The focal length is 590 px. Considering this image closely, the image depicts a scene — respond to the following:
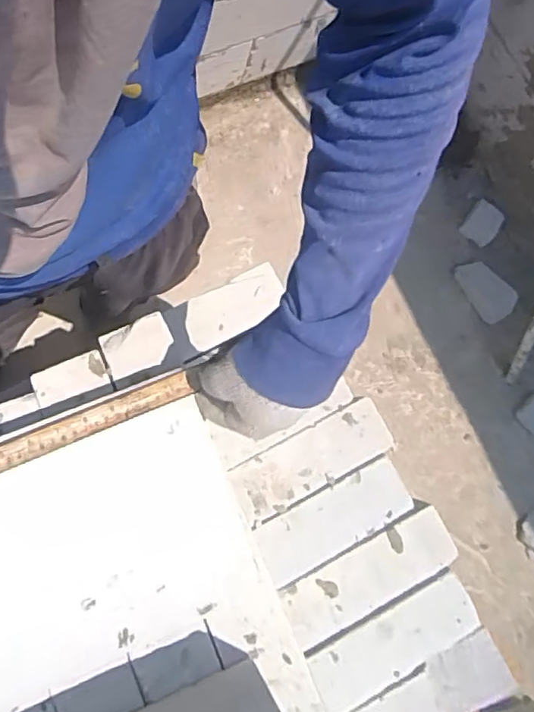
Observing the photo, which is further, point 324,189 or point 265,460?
point 265,460

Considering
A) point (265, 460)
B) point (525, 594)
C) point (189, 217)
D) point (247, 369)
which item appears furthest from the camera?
point (525, 594)

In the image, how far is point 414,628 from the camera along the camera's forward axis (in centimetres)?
84.5

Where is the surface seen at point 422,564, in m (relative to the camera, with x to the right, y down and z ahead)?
(0.181, 0.248, 0.851)

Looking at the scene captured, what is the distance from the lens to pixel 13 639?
0.496 meters

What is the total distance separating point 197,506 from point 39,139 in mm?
366

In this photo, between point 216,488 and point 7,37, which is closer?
point 7,37

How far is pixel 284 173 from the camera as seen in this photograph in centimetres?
148.0

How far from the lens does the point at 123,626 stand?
0.520 meters

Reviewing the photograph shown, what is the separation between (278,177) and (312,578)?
0.980 m

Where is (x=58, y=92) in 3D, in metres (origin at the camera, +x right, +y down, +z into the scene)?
(-0.090, -0.114, 0.228)

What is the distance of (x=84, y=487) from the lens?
523 millimetres

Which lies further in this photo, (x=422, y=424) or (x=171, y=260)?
(x=422, y=424)

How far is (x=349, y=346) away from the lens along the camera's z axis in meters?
0.436

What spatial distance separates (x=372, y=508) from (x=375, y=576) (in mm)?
79

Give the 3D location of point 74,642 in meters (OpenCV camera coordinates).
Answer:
(-0.163, 0.227, 0.509)

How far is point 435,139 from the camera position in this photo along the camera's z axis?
1.244ft

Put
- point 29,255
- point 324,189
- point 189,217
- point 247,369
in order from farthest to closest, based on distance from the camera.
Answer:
1. point 189,217
2. point 247,369
3. point 324,189
4. point 29,255

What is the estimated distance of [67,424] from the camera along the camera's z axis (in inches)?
20.19

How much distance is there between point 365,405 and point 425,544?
0.181 m

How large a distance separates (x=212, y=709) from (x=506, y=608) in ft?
3.655

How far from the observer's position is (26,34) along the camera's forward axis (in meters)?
0.186

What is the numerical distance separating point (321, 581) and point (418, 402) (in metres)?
0.744
